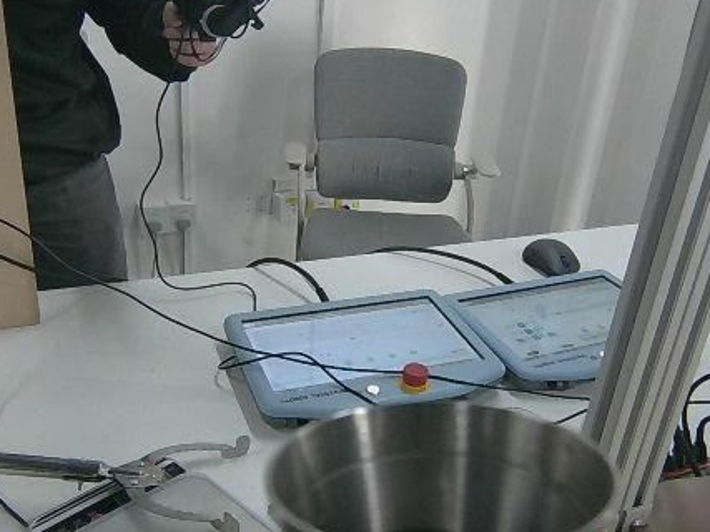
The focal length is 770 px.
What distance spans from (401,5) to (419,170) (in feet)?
1.85

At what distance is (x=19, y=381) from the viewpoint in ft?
2.85

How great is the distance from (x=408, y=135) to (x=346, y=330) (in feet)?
4.65

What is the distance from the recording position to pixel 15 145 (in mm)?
885

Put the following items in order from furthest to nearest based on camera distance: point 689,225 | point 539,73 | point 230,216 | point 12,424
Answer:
point 539,73 → point 230,216 → point 12,424 → point 689,225

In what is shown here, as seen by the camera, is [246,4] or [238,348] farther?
[246,4]

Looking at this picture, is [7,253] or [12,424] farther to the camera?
[7,253]

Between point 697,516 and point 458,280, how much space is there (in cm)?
63.5

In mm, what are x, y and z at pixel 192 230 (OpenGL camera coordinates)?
(-515, 112, -2463)

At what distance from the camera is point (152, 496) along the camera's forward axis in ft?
2.22

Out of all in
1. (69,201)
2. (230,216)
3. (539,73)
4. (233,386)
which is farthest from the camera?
(539,73)

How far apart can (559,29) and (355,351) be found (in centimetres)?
216.0

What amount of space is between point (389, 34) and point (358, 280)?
5.022ft

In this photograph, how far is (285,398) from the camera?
829mm

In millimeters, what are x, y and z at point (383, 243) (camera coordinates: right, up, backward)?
(77, 60, -2097)

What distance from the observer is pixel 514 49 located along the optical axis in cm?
271.2

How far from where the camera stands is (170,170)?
2360 mm

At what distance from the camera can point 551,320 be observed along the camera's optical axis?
1039mm

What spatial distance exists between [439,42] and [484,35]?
174 millimetres

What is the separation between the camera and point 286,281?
3.732 feet

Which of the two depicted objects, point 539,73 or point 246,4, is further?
point 539,73

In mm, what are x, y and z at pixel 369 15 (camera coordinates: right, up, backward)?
(47, 772, -2427)

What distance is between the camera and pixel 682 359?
51.4cm
